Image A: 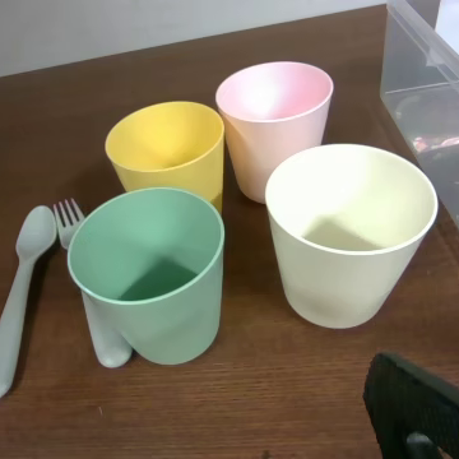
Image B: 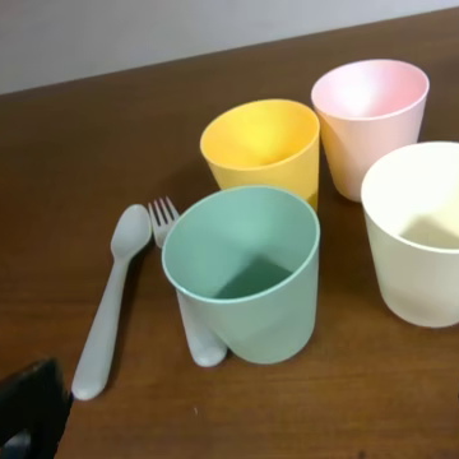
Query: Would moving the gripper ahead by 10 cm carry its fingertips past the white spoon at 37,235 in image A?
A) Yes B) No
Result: B)
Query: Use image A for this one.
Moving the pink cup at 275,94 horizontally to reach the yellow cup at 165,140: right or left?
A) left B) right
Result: A)
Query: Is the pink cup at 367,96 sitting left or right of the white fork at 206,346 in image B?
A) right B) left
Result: A)
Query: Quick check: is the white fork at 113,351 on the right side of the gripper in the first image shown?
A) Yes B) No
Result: B)
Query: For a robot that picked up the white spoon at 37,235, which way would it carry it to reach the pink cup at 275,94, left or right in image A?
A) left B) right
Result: B)
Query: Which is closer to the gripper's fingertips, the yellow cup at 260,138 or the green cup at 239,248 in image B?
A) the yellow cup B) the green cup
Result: B)
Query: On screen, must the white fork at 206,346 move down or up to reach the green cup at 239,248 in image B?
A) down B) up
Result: B)
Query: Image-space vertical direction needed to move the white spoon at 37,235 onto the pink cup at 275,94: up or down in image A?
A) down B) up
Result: B)
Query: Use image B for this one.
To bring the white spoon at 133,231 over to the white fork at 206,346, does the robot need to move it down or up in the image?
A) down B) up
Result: A)
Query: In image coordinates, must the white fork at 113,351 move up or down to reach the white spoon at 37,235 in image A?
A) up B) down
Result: A)
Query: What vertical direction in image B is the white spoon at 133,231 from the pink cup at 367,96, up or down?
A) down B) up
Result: A)
